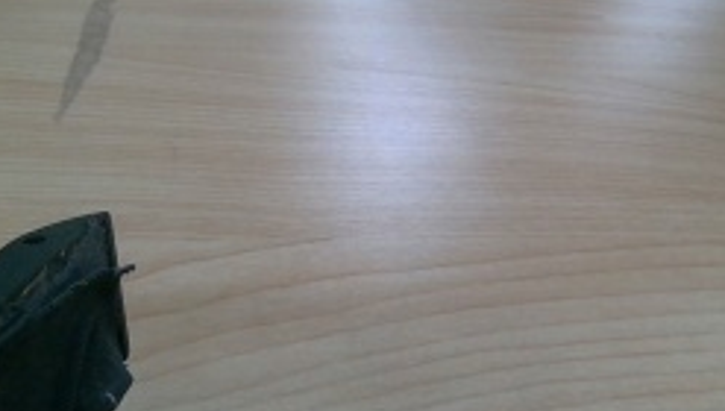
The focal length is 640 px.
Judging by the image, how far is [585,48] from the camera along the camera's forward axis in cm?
28.6

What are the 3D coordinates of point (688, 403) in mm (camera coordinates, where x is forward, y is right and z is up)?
(148, 78, -47)

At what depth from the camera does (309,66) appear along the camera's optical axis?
0.238 metres

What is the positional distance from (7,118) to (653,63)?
10.17 inches

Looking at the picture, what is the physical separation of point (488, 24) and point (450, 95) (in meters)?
0.071

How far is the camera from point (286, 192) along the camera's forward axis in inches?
7.24

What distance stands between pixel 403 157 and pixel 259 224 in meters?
0.057

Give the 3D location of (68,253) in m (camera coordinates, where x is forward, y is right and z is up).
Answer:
(0.077, -0.036, -0.006)

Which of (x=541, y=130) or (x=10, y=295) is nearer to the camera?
(x=10, y=295)

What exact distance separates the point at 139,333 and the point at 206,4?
0.543ft

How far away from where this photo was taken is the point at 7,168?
17.4 centimetres

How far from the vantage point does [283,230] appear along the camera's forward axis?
172 mm

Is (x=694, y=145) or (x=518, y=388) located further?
(x=694, y=145)

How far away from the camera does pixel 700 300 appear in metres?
0.175

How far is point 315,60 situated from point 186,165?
7.9cm

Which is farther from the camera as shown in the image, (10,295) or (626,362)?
(626,362)

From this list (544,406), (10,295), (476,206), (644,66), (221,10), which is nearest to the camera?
(10,295)

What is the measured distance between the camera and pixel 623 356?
156 mm

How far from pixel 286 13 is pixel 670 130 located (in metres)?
0.161

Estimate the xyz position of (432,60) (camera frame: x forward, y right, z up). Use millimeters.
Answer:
(257, 28, 58)

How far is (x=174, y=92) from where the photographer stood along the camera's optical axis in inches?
8.36

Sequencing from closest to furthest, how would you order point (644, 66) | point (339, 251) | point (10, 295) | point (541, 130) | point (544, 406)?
point (10, 295)
point (544, 406)
point (339, 251)
point (541, 130)
point (644, 66)

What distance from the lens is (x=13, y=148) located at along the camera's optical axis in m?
0.181
